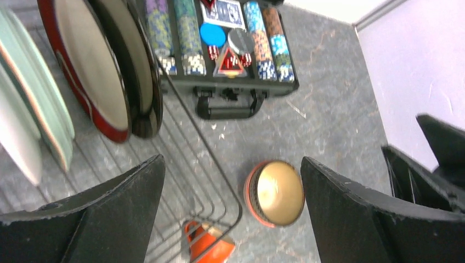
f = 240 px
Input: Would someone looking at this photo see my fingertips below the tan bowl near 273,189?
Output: no
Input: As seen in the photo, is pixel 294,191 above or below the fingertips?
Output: below
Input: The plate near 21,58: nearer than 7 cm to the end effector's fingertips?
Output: no
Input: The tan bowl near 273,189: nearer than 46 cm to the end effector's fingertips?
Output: yes
